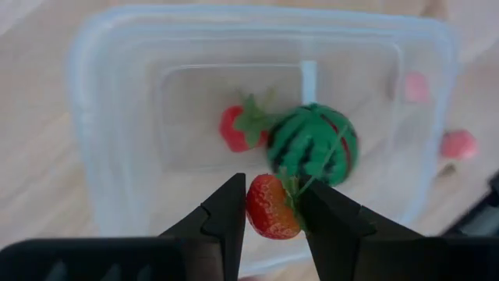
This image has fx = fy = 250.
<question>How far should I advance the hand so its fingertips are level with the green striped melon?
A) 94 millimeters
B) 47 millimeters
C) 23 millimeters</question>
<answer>B</answer>
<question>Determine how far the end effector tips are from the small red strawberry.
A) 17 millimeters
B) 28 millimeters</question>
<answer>A</answer>
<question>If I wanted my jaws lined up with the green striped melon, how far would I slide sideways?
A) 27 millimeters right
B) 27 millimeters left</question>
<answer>A</answer>
